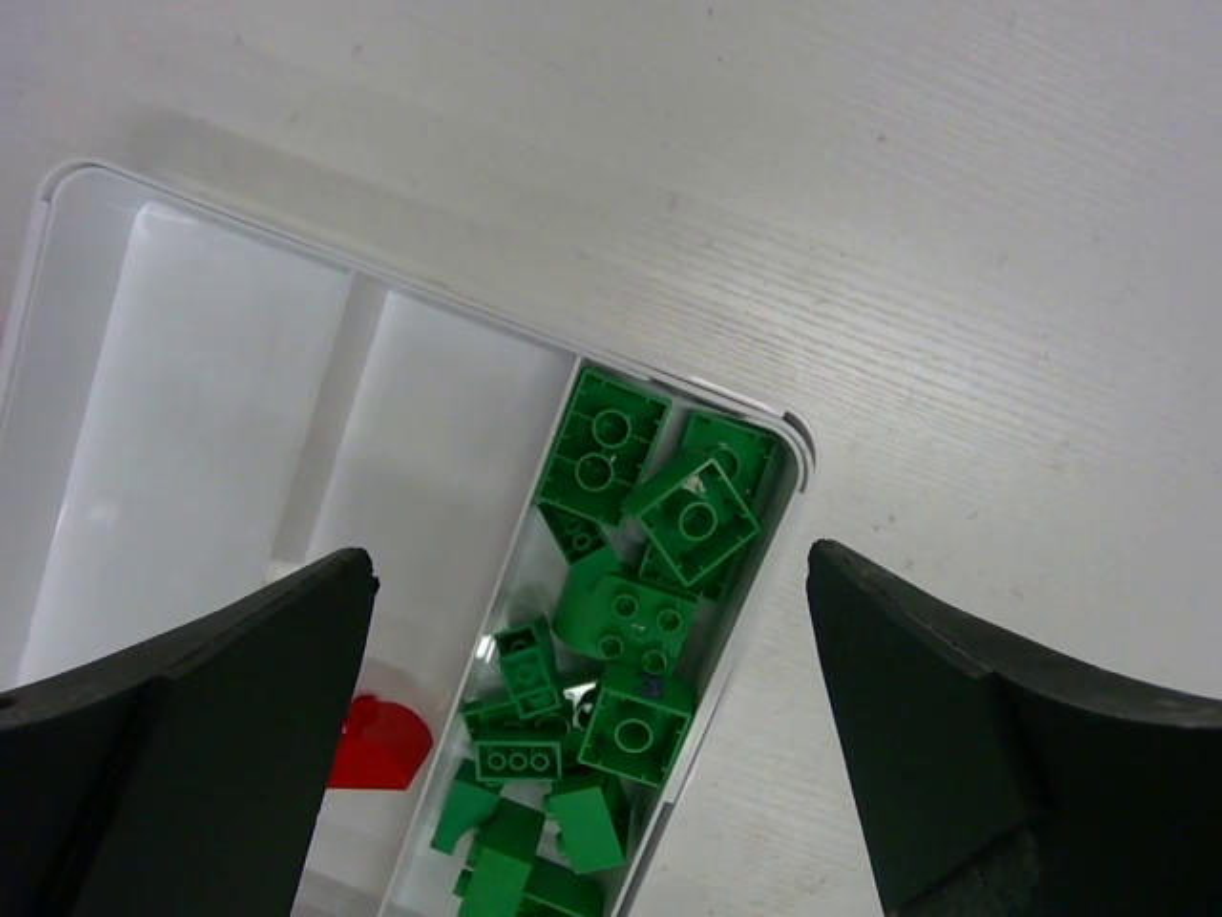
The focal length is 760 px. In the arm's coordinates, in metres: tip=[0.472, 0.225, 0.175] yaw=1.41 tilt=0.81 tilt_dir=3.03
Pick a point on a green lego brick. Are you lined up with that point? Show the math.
Green lego brick: pixel (613, 421)
Where the gripper would land if lowered vertically: (615, 498)
Error right in the picture ≈ 0.000 m
Error up in the picture ≈ 0.027 m
Picture right, in the arm's axes = (cos(yaw), sin(yaw)) = (cos(1.41), sin(1.41)) = (0.160, 0.987)
Picture up, in the arm's axes = (-sin(yaw), cos(yaw)) = (-0.987, 0.160)
Move = error right * picture right + error up * picture up = 0.000 * (0.160, 0.987) + 0.027 * (-0.987, 0.160) = (-0.027, 0.004) m
Target = tip + move = (0.472, 0.225) + (-0.027, 0.004) = (0.445, 0.229) m
Distance to move = sqrt((-0.027)^2 + 0.004^2) = 0.027 m
Lined up (within 0.02 m)? 0.027 >= 0.02, so no
